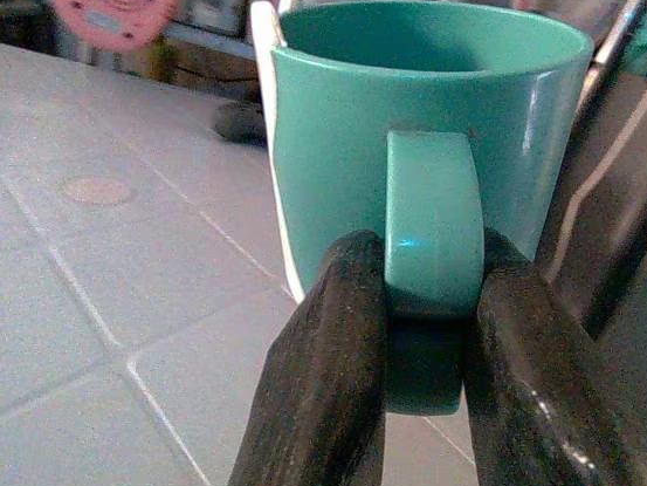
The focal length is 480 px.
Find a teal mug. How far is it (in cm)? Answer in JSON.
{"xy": [419, 115], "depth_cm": 8.8}
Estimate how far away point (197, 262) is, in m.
0.322
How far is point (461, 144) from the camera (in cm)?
8.7
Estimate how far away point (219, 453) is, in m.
0.203
